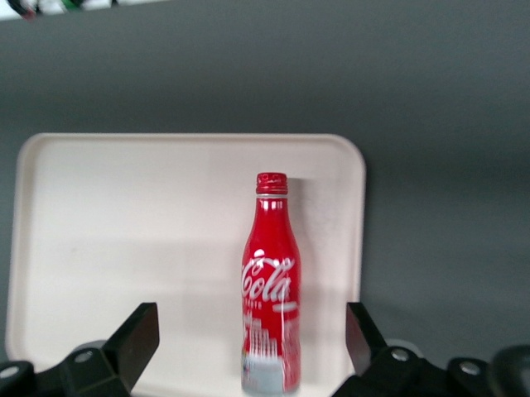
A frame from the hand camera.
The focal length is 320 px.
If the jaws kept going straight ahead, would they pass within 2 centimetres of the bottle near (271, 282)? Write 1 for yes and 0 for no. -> 0
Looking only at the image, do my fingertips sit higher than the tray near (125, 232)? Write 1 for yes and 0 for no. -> 0.
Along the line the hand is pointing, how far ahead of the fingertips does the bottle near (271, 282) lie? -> 4.6 inches more.
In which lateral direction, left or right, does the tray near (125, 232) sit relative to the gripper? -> Hmm, left.
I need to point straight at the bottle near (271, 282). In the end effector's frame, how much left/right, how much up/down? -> Shift 0.4 inches right and 1.3 inches down.
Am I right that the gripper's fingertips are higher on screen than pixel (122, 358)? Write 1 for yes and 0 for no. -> 1.
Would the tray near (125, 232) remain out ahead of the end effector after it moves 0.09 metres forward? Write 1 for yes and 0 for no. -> 1
